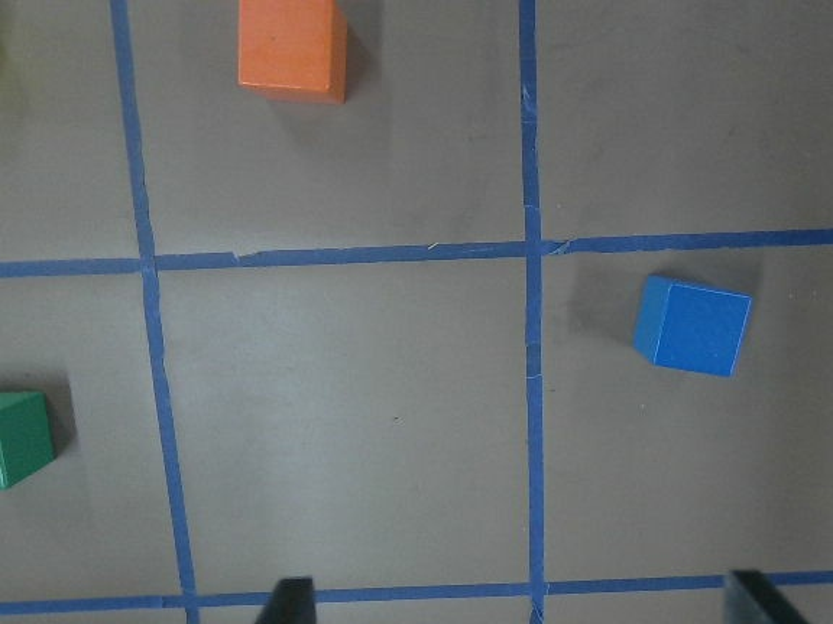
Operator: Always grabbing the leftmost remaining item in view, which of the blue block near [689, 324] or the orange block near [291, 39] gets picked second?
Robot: The blue block
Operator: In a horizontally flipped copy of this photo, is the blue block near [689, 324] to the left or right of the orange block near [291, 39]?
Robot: Left
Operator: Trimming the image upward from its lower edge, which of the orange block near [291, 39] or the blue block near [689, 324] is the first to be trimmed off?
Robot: The blue block
